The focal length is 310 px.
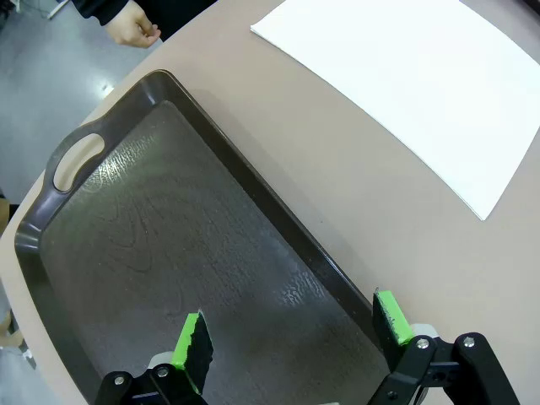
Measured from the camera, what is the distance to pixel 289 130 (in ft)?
0.851

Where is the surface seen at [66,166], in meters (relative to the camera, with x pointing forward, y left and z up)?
(0.268, 0.203, 0.043)

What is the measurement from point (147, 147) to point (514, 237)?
1.171ft

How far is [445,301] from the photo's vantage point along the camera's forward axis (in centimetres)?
22.0

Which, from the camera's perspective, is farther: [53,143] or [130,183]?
[53,143]

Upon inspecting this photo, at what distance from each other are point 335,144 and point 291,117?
46 millimetres

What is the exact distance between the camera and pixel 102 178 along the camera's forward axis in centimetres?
25.6

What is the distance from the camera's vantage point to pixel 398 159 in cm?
24.7

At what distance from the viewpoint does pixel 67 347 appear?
0.226 metres

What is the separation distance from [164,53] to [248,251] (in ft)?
0.751

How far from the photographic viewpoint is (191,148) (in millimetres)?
251

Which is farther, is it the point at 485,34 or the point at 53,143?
the point at 53,143

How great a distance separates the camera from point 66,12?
1466mm

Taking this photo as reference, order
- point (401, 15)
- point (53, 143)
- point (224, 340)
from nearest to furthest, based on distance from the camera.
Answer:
point (224, 340) → point (401, 15) → point (53, 143)

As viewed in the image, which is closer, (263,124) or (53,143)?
(263,124)

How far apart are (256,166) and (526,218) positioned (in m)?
0.276

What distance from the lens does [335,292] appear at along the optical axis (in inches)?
8.43

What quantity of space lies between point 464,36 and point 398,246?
24.6 cm

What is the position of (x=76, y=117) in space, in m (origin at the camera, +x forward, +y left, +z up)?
(1.270, 0.924, 0.450)

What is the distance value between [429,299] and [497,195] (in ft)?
0.410

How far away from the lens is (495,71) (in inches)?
9.35

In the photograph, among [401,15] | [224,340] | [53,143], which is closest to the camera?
[224,340]

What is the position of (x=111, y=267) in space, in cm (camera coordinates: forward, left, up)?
(23.8, 13.1, -5.1)
